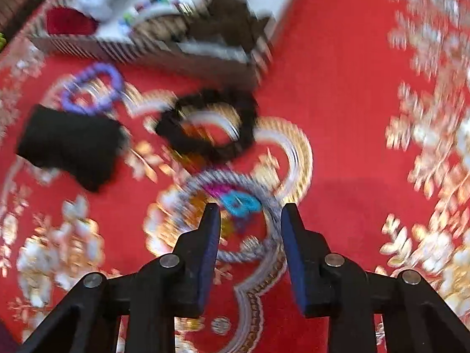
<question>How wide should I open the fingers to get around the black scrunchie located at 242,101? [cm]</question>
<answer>7cm</answer>
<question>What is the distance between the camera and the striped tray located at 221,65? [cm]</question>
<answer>16cm</answer>
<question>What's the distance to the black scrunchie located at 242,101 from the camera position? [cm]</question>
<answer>17cm</answer>
